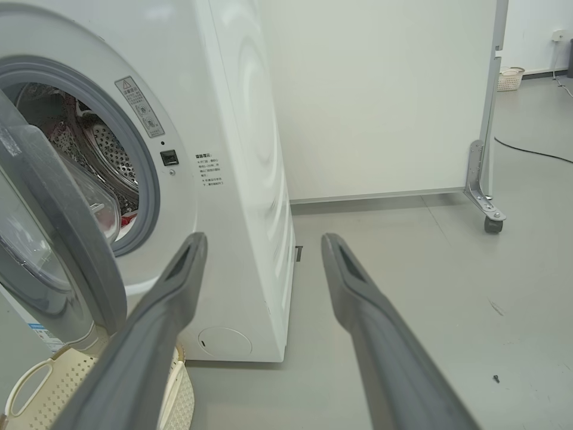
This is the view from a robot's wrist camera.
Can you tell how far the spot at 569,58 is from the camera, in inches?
96.6 in
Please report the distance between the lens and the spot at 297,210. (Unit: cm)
119.8 cm
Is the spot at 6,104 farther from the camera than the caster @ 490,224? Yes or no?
no
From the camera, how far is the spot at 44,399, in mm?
453 mm
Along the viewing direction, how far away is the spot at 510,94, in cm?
229.8 cm
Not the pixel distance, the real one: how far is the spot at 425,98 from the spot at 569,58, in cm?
248.6 cm
